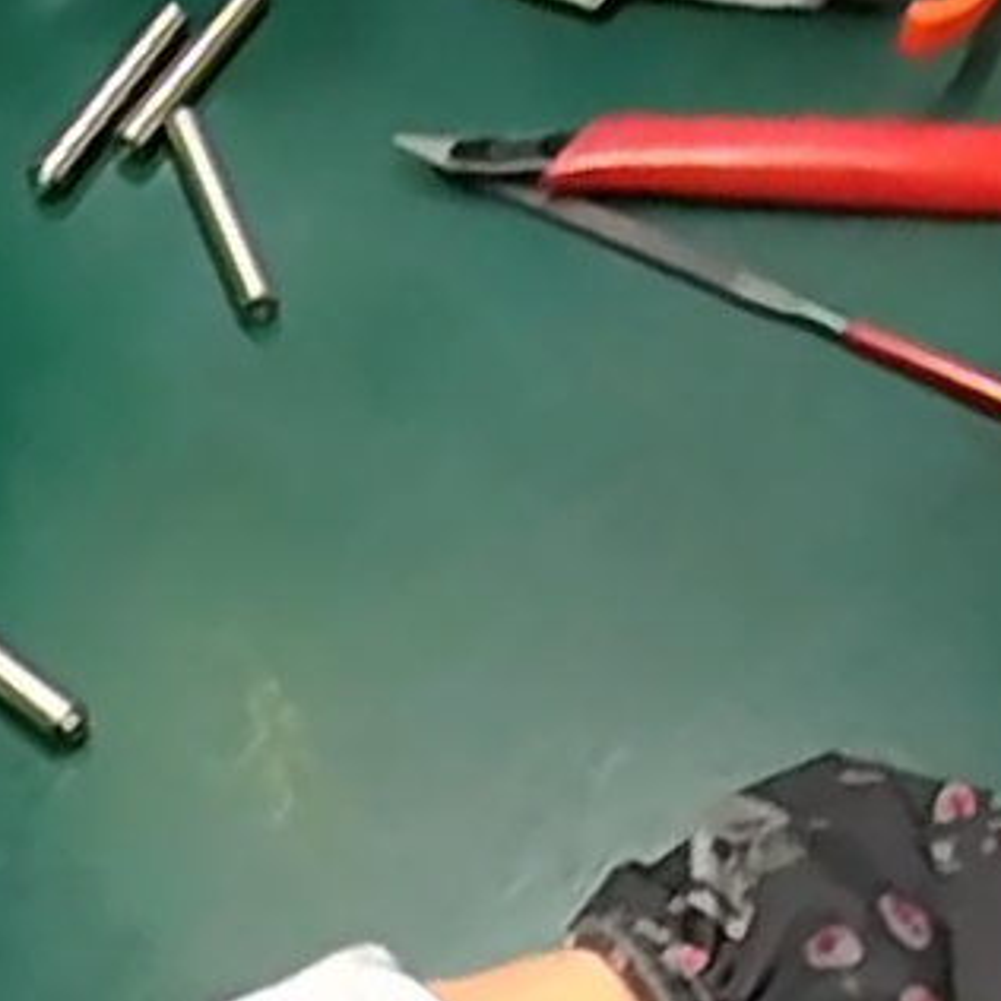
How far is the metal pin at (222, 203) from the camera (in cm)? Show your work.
Endpoints: (173, 109), (266, 325)
Physical size ~ 4.8 cm
Apparent size = sqrt((266 - 173)**2 + (325 - 109)**2) = 235 px
Focal length ~ 2170 px
Depth = focal length * physical size / apparent size = 2170 * 4.8 / 235 = 44.3 cm
